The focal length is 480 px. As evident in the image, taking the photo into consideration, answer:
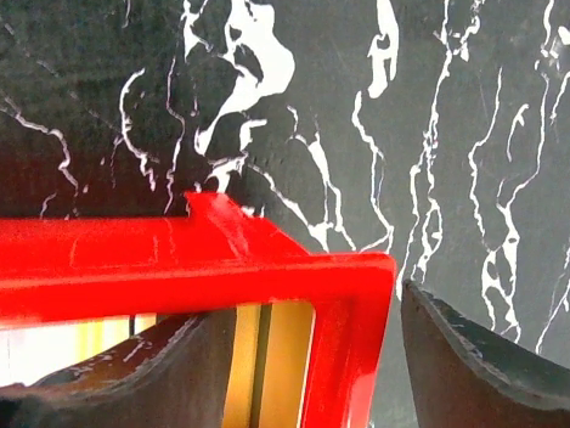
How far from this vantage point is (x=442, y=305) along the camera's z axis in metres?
0.115

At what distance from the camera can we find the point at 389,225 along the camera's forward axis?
0.215 m

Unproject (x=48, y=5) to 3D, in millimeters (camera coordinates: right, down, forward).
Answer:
(-70, -61, 148)

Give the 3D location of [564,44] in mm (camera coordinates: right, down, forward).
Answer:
(138, -84, 225)

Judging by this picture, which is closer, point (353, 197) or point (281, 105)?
point (281, 105)

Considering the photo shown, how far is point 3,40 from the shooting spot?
147 mm

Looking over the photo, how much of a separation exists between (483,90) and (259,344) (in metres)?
0.151

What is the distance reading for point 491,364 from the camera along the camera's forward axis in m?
0.079

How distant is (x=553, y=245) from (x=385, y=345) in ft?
0.388

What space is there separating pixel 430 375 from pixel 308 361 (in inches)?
1.54

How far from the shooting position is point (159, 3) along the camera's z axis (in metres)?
0.159

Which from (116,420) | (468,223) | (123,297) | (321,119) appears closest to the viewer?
(116,420)

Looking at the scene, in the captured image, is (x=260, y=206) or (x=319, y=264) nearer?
(x=319, y=264)

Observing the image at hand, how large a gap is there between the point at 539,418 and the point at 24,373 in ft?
0.514

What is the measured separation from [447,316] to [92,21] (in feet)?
0.444

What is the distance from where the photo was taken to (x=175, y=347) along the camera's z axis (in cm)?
9.4

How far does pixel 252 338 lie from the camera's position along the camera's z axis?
0.588 ft

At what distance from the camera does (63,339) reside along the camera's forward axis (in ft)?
0.514

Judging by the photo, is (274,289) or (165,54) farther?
(165,54)

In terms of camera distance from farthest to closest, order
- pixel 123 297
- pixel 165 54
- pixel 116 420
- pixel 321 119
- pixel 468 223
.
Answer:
1. pixel 468 223
2. pixel 321 119
3. pixel 165 54
4. pixel 123 297
5. pixel 116 420

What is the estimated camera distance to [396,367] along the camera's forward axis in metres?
0.241

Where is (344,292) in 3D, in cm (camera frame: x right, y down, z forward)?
(1.5, 2.0, 12.1)

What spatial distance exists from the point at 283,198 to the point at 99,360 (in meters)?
0.114
